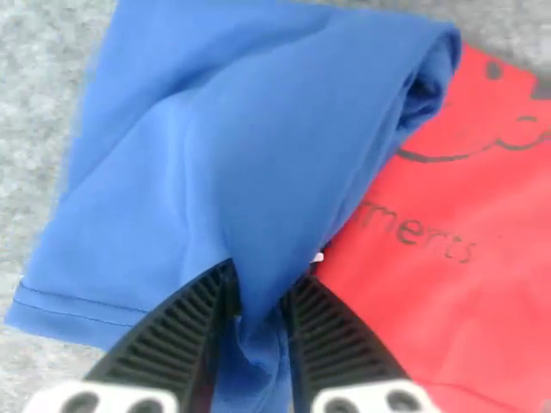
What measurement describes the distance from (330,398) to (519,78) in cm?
17.6

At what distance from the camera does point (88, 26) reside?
180mm

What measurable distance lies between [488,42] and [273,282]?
0.503 feet

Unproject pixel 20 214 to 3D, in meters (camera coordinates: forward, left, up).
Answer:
(0.200, 0.136, -0.004)

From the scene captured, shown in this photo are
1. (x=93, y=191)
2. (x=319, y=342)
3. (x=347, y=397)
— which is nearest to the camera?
(x=347, y=397)

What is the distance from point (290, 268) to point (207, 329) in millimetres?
40

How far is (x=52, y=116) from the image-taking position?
18.9 cm

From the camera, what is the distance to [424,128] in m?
0.179

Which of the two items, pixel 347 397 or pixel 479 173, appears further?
pixel 479 173

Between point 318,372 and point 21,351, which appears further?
point 21,351

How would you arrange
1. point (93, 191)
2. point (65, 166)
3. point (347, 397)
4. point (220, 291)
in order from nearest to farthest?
point (347, 397) < point (220, 291) < point (93, 191) < point (65, 166)

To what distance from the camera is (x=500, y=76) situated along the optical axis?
180 mm

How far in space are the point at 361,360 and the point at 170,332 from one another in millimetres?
45

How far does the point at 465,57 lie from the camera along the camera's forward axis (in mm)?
177

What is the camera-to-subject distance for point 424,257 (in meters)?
0.190

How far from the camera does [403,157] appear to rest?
7.15 inches

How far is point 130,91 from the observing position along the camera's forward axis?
6.48 inches

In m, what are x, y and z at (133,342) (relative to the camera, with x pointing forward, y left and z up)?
(0.088, 0.034, -0.031)

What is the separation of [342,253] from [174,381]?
0.371ft

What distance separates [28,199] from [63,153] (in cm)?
3.1

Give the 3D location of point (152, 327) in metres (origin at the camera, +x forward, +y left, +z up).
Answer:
(0.094, 0.032, -0.029)

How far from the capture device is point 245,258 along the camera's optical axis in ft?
0.433

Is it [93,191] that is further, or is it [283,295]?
[93,191]
